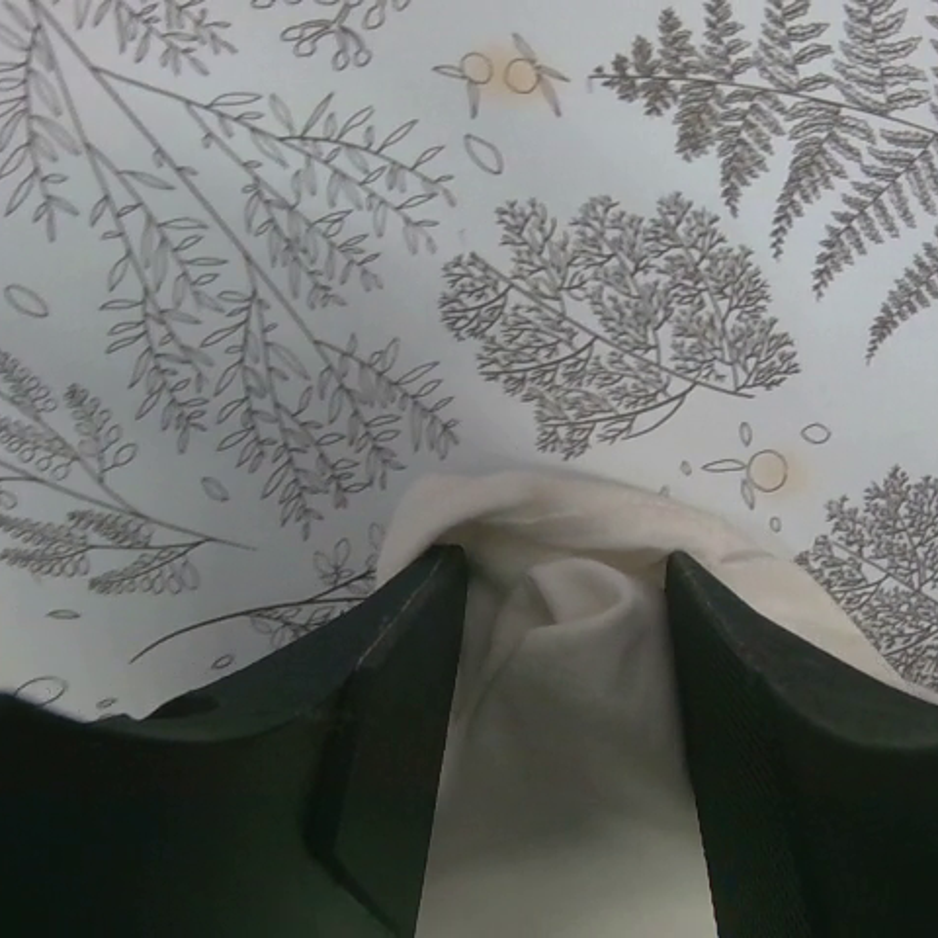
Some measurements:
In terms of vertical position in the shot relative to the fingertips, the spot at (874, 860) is further down.
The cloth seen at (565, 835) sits 5.8 centimeters from the gripper's fingertips.
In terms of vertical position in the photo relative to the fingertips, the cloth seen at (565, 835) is further down.
